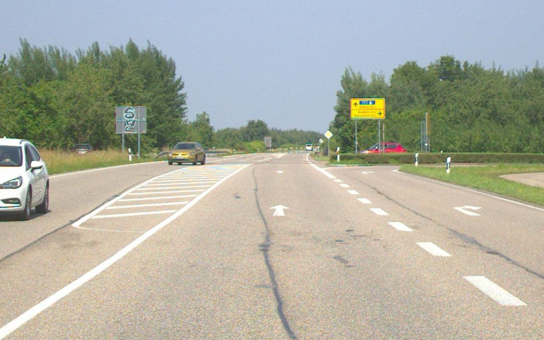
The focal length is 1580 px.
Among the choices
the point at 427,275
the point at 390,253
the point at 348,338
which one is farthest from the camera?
the point at 390,253

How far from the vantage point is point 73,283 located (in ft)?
54.0

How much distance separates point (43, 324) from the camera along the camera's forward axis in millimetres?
12835

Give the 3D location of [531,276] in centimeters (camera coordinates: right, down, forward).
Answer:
(288, 118, 1755)

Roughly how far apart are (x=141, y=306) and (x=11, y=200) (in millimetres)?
15333

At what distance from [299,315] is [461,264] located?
6153 millimetres

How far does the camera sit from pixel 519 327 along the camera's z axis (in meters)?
12.8

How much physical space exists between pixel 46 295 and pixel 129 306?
133 cm

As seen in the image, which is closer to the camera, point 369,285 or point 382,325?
point 382,325

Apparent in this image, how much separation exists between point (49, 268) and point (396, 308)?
224 inches

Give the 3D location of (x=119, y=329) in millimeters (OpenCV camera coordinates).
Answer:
(-1209, 1252, 12557)

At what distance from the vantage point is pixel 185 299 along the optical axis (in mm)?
14967

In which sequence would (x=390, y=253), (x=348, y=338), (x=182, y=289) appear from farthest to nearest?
(x=390, y=253)
(x=182, y=289)
(x=348, y=338)

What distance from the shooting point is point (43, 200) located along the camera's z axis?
1170 inches

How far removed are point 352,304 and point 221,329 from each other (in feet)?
7.32

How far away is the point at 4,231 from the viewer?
25.7 meters

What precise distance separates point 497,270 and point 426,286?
227 centimetres

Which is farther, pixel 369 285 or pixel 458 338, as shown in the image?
pixel 369 285

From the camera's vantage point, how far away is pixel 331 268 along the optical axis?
1864cm

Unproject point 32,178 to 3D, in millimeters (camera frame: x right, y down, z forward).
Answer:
(-4455, 151, 29586)

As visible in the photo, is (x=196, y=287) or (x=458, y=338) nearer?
(x=458, y=338)

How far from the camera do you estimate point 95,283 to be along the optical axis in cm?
1656

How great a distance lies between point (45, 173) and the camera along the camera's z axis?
98.8 ft
